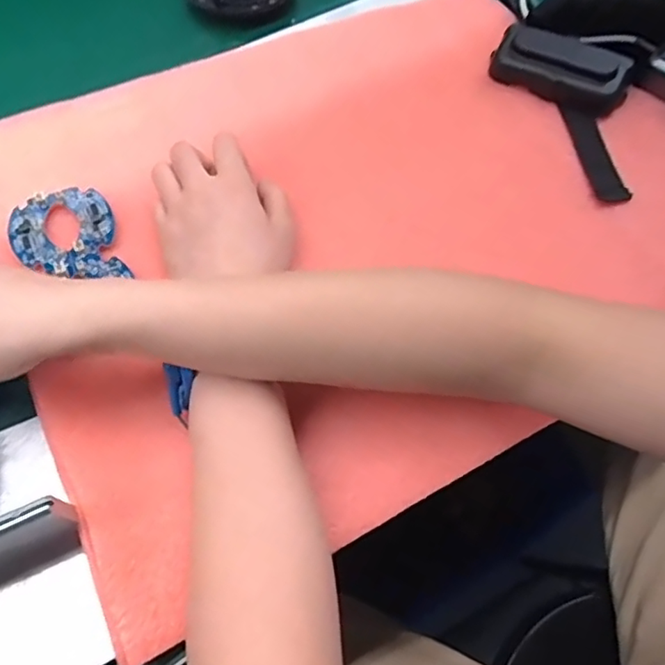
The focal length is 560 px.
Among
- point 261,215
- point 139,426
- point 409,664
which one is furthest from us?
point 409,664

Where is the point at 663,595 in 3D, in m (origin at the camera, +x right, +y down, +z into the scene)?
(0.297, 0.235, 0.499)

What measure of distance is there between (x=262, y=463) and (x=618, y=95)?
0.396 m

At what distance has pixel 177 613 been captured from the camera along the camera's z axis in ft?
0.935

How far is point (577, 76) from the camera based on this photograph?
17.64 inches

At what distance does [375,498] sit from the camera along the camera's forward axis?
0.317m

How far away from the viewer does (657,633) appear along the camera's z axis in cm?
49.6

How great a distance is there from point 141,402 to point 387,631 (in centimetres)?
33.8

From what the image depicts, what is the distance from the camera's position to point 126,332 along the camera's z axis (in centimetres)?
26.4

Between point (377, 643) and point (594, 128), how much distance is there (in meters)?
0.476

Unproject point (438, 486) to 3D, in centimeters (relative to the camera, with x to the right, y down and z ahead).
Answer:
(6.1, 8.9, 32.2)

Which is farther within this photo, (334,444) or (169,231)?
(169,231)

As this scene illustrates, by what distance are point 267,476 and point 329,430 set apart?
5.6cm

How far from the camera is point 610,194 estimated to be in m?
0.420

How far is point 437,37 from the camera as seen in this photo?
1.716ft

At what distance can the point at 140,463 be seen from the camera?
0.308m

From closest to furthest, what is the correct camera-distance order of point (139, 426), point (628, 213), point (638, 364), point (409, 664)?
point (638, 364), point (139, 426), point (628, 213), point (409, 664)

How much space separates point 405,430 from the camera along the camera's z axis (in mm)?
332

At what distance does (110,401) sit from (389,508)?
0.568ft

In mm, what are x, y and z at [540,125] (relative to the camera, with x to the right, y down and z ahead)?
(172, -172, 463)

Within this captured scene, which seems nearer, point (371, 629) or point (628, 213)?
point (628, 213)

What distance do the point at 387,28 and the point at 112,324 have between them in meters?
0.394

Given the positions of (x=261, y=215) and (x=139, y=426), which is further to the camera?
(x=261, y=215)
